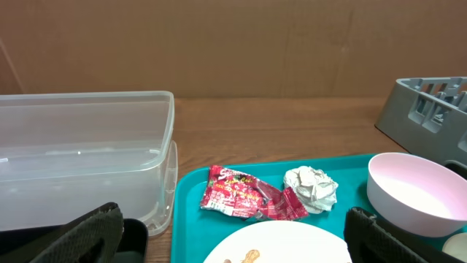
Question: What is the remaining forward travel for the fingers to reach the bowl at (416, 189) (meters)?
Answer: roughly 0.186 m

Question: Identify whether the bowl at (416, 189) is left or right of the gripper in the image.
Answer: right

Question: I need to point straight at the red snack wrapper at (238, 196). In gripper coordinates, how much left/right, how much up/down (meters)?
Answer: 0.006 m right and 0.136 m down

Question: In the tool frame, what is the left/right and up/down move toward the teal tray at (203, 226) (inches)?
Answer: 1.4 in left and 6.0 in down

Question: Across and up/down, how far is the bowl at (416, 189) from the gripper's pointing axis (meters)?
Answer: 0.251 m right and 0.141 m down

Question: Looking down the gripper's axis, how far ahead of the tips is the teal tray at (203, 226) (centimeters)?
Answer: roughly 13.3 cm

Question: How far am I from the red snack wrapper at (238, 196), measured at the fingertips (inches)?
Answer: roughly 8.5 in

